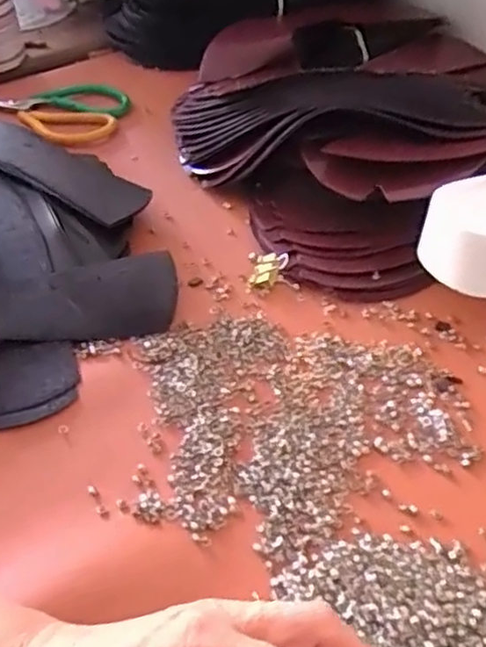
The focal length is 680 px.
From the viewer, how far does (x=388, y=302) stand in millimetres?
506

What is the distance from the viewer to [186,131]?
2.050 ft

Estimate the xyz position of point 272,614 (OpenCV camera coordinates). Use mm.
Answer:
(11, 111, 276)

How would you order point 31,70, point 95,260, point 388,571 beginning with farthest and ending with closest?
point 31,70, point 95,260, point 388,571

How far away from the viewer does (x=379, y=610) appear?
0.37 meters

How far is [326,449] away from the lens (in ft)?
1.42

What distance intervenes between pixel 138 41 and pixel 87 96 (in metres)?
0.10

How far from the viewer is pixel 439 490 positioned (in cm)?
41.8

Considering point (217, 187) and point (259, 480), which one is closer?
point (259, 480)

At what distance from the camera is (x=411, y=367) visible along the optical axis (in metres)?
0.47

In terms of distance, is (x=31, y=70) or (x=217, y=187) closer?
(x=217, y=187)

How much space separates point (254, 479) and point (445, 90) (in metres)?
0.35

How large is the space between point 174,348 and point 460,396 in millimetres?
193

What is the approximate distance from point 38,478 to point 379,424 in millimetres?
216

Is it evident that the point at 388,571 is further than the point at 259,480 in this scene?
No

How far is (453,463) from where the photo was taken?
42.7cm

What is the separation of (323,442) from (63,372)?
18.1 cm

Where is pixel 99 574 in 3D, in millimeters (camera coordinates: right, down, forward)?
(-80, 137, 387)

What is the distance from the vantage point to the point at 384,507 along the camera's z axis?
41.0cm

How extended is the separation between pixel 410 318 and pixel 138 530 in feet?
0.78

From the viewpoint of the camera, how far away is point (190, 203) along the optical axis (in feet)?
1.95

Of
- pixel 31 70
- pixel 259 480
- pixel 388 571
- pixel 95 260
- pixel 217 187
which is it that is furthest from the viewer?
pixel 31 70

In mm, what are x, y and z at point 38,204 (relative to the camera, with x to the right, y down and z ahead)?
(-168, -98, 543)
